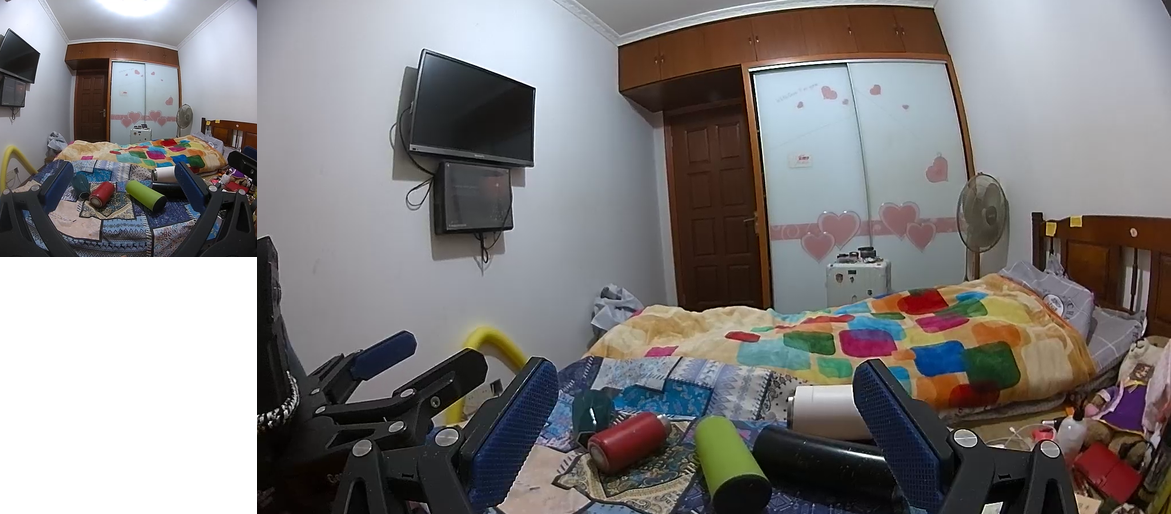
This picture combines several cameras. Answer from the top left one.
The range from the camera to the red cup at pixel <102, 193> is 36 cm.
The image puts the point at <209, 79> at a depth of 146 cm.
The range from the camera to the patchwork blanket at pixel <76, 221> is 26 cm.
Measured from the camera, the closer of the point at <166, 98> and the point at <58, 146> is the point at <58, 146>.
